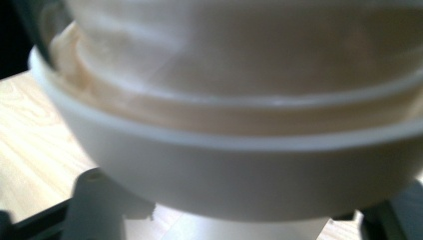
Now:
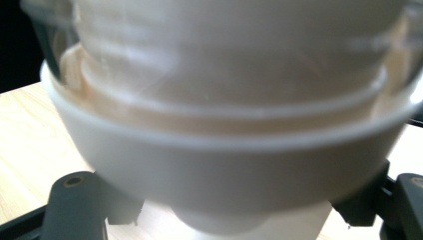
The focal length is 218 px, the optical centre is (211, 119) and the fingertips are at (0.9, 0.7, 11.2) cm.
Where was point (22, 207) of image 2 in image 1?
[35, 195]
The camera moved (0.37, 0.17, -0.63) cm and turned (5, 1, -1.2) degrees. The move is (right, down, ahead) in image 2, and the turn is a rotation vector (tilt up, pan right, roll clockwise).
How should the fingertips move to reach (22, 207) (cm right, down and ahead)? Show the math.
Same point in image 1: (35, 195)
Lens distortion: small
With the camera's turn undone = (35, 195) rotated by (-5, -1, 1.2) degrees = (20, 214)
Disparity in y = 214 − 207 = 7 px, too small to triangulate
Depth by eye ≈ 23.1 cm
Right of the camera ≈ -20.2 cm
Down from the camera ≈ 9.4 cm
Offset = (right, down, depth) − fingertips = (-20.2, 9.4, 23.1) − (0.9, 0.7, 11.2) = (-21.1, 8.7, 11.9) cm
Is that point where the fingertips would close? no
